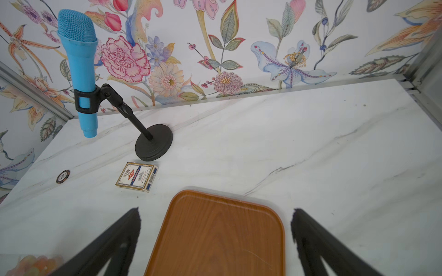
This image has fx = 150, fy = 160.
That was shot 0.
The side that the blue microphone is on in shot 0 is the left.
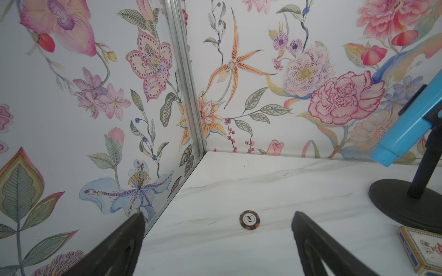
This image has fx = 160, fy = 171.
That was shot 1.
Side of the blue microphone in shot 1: right.
